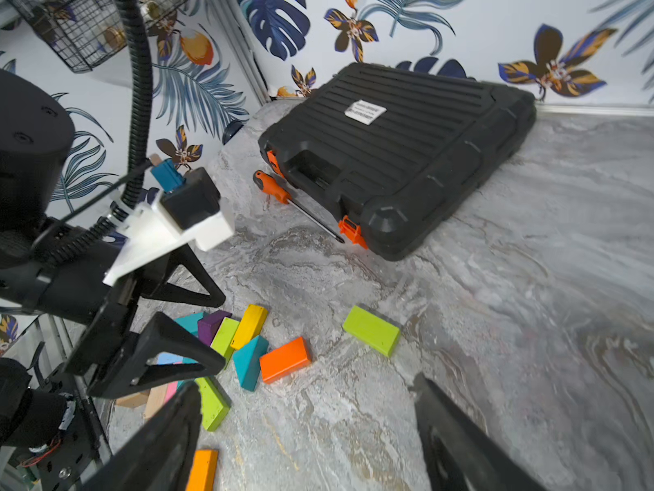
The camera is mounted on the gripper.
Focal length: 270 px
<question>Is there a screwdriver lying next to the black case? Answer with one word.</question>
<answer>Yes</answer>
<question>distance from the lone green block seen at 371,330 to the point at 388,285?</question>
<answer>66 millimetres</answer>
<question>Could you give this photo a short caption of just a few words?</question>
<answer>Robot gripper beside colorful blocks</answer>
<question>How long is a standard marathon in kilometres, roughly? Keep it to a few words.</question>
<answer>About 42 kilometres</answer>
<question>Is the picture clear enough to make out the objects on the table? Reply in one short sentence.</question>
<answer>Yes, the objects on the table are clear enough to make out.</answer>
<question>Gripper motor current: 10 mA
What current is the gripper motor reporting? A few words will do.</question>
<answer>10 mA</answer>
